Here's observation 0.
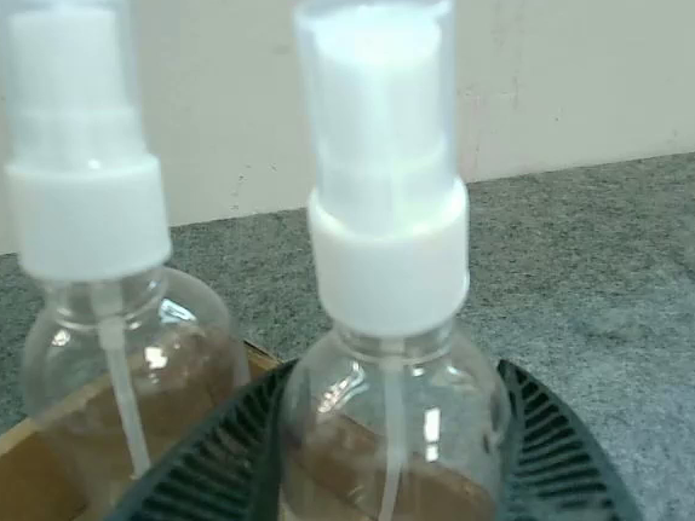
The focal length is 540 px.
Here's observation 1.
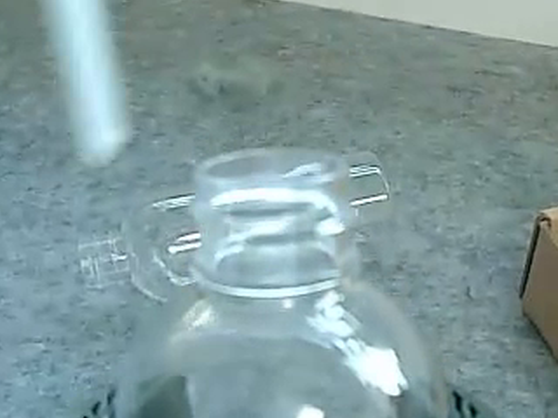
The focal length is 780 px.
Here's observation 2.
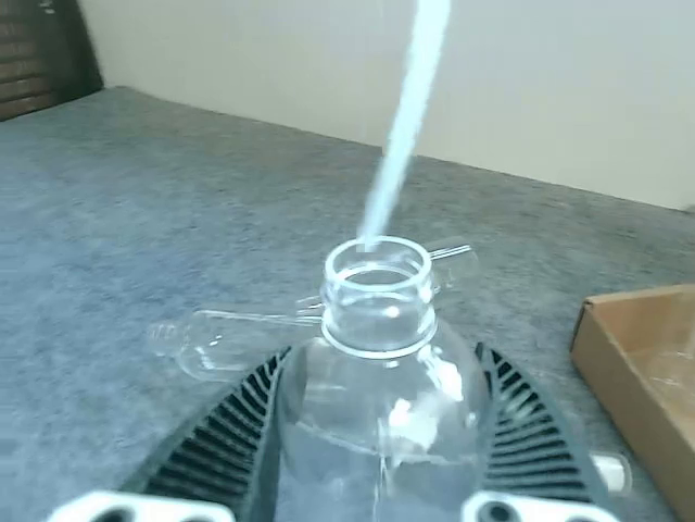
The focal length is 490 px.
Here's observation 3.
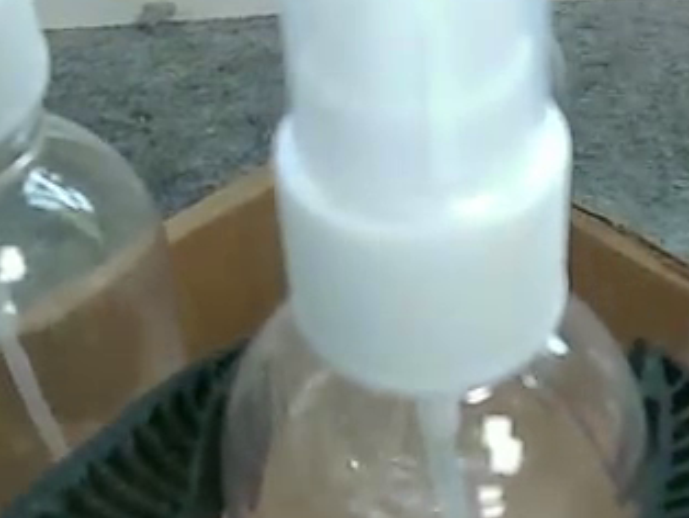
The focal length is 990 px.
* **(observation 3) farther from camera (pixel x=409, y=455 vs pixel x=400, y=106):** pixel x=409, y=455
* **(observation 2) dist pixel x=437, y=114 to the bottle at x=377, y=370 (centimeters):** 42
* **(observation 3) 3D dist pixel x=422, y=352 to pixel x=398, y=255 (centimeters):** 1
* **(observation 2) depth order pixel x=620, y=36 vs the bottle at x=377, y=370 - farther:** pixel x=620, y=36
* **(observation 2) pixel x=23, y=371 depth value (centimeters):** 28
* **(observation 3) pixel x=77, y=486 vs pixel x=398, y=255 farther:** pixel x=77, y=486
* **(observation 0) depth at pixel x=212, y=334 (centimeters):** 12
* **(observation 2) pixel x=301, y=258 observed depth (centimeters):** 36
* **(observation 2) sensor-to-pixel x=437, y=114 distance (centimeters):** 48
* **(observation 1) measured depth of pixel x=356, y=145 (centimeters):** 37
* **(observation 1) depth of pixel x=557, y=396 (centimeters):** 25
